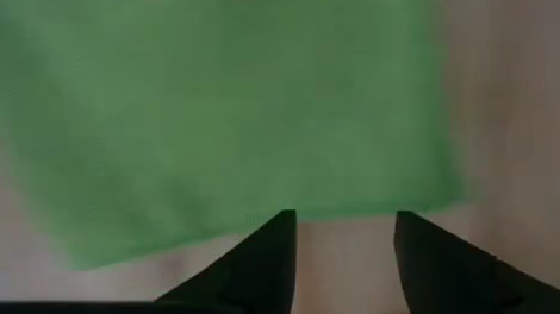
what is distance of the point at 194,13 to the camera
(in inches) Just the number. 5.8
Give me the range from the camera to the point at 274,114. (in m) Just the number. 0.153
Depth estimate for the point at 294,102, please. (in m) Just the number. 0.150
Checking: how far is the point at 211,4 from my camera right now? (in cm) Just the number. 14.5
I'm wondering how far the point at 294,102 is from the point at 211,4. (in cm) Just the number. 4.7
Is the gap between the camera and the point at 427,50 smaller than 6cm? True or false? false
